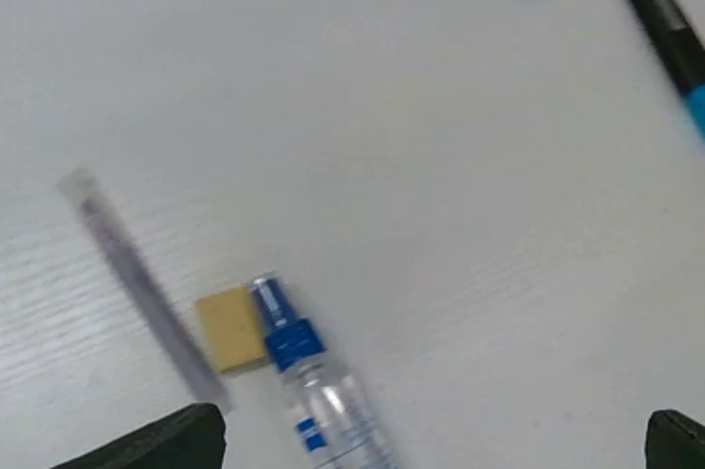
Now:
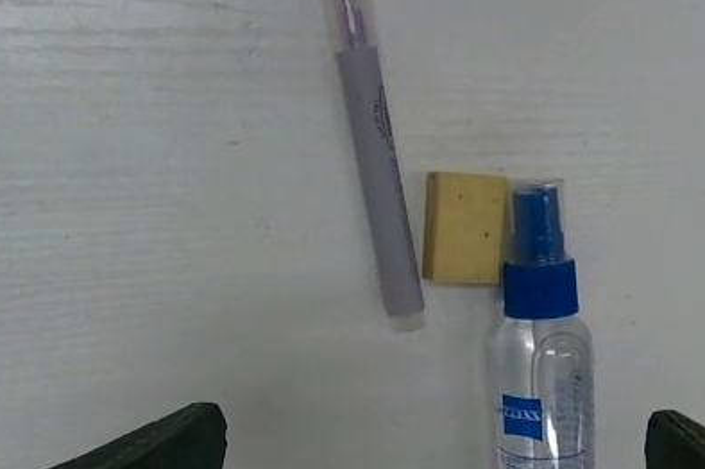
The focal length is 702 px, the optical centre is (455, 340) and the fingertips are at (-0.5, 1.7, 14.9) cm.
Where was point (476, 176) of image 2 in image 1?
[222, 293]
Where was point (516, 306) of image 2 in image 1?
[281, 362]
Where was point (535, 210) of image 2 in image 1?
[262, 296]
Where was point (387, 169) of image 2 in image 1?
[160, 311]
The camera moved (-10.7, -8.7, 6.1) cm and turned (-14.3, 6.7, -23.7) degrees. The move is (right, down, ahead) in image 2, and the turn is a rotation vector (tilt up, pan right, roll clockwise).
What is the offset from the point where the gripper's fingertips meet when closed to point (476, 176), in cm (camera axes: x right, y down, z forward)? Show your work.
Same point in image 1: (222, 293)
Lens distortion: small
With the camera's turn undone = (222, 293) rotated by (14.3, -6.7, 23.7) degrees = (191, -13)
Shift in x = 191 - 476 = -285 px
Pixels from centre = 191 - 455 = -264 px
Depth = (focal length · move right - pixels from centre · move ahead) / shift = (702 · (-10.7) - (-264) · 6.1) / (-285) = (-7511.4 - (-1610.4)) / (-285) = -5901 / (-285) = 20.7 cm
Right of the camera = (x - centre x) · depth / focal length = (476 - 455) · 20.7 / 702 = 0.6 cm
Down from the camera = (y - centre y) · depth / focal length = (176 - 340) · 20.7 / 702 = -4.8 cm
From the fingertips = (right, down, depth) - fingertips = (0.6, -4.8, 20.7) - (-0.5, 1.7, 14.9) = (1.1, -6.5, 5.8) cm
Between the fingers? no
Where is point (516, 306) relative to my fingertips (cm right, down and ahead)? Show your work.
Same point in image 1: (281, 362)
Lens distortion: small
With the camera's turn undone = (281, 362) rotated by (14.3, -6.7, 23.7) degrees = (228, 91)
Shift in x = 228 - 516 = -288 px
Pixels from centre = 228 - 455 = -227 px
Depth = (focal length · move right - pixels from centre · move ahead) / shift = (702 · (-10.7) - (-227) · 6.1) / (-288) = (-7511.4 - (-1384.7)) / (-288) = -6126.7 / (-288) = 21.3 cm
Right of the camera = (x - centre x) · depth / focal length = (516 - 455) · 21.3 / 702 = 1.9 cm
Down from the camera = (y - centre y) · depth / focal length = (306 - 340) · 21.3 / 702 = -1.0 cm
From the fingertips = (right, down, depth) - fingertips = (1.9, -1.0, 21.3) - (-0.5, 1.7, 14.9) = (2.4, -2.7, 6.4) cm
Between the fingers? no
